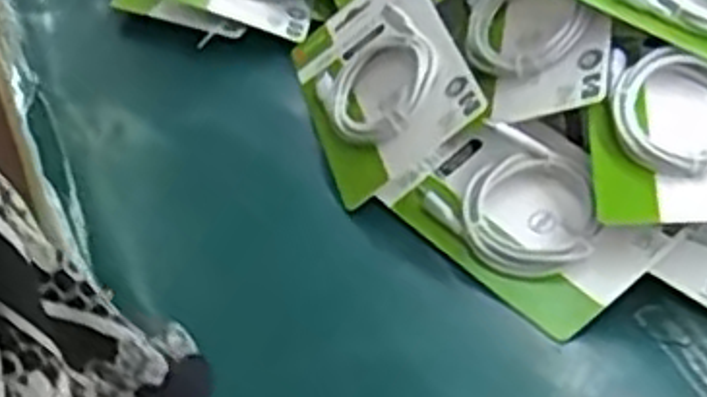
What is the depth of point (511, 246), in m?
0.595
